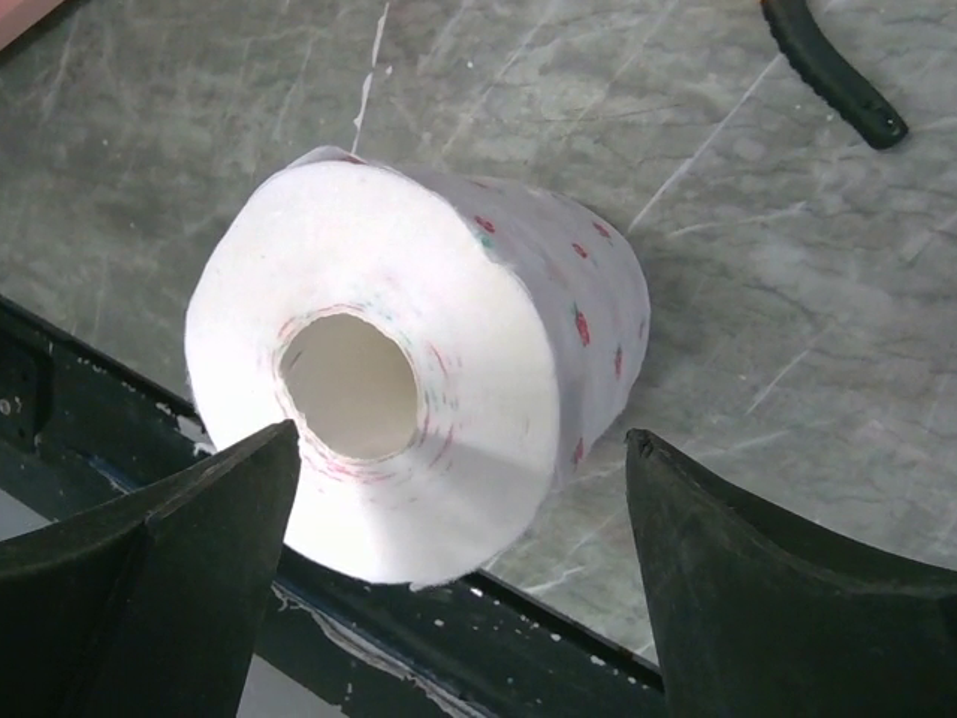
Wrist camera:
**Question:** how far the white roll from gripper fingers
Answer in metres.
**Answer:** 0.031 metres.

